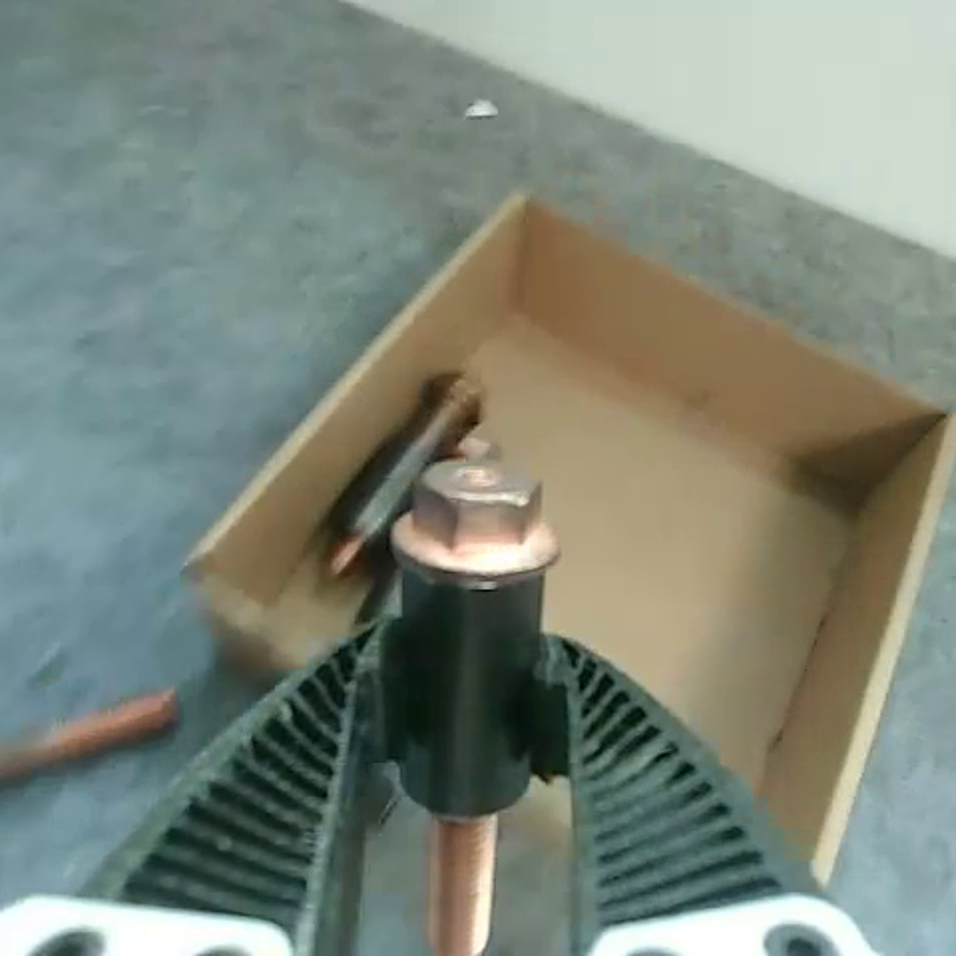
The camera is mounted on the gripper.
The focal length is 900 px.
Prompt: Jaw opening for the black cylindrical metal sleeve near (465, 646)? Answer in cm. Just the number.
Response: 1.7

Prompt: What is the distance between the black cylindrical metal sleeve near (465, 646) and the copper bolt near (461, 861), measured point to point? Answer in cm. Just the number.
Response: 3.7

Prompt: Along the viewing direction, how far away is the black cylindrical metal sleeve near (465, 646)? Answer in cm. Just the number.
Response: 11.1

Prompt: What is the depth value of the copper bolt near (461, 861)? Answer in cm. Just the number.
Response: 12.7

